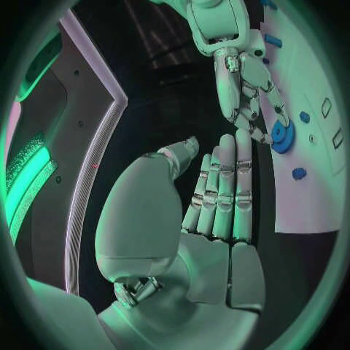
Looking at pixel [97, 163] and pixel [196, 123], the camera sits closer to pixel [196, 123].
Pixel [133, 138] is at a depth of 103 cm.
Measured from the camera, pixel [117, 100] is 132 cm away.
